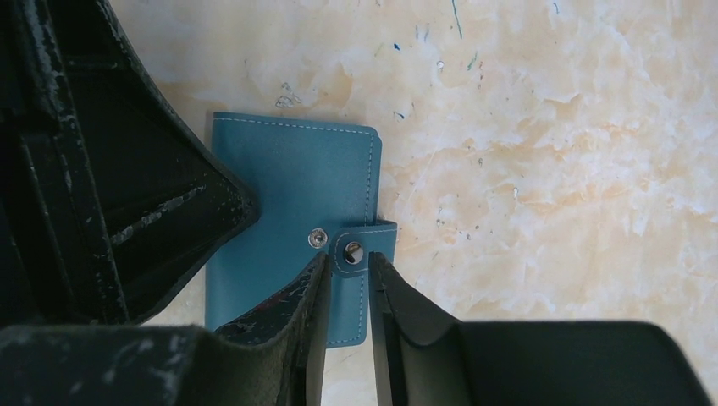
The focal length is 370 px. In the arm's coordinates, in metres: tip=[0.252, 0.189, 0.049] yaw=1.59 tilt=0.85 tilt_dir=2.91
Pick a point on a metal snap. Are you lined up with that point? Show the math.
Metal snap: at (352, 249)
Where the gripper would land if it went straight down: (337, 247)
Error right in the image ≈ 0.008 m
Error up in the image ≈ -0.001 m
Image right, in the arm's axes = (cos(yaw), sin(yaw)) = (cos(1.59), sin(1.59)) = (-0.019, 1.000)
Image up, in the arm's axes = (-sin(yaw), cos(yaw)) = (-1.000, -0.019)
Move = error right × image right + error up × image up = 0.008 × (-0.019, 1.000) + (-0.001) × (-1.000, -0.019) = (0.001, 0.008) m
Target = tip + move = (0.252, 0.189) + (0.001, 0.008) = (0.253, 0.197) m
Length of the move = √(0.001² + 0.008²) = 0.008 m
Lined up (within 0.02 m)? 0.008 < 0.02, so yes
